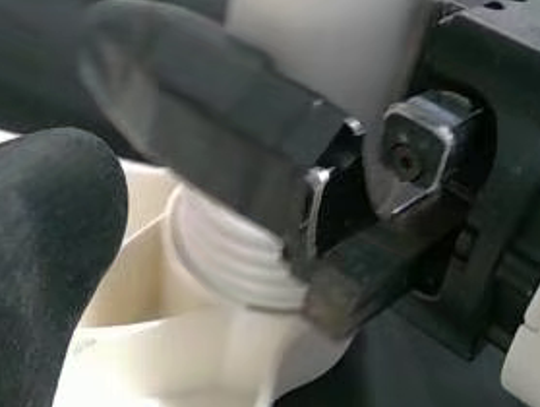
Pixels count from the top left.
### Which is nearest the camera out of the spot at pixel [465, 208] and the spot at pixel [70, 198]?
The spot at pixel [70, 198].

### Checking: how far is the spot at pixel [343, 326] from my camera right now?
0.132 m.

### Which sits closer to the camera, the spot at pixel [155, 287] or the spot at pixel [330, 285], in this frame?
The spot at pixel [330, 285].

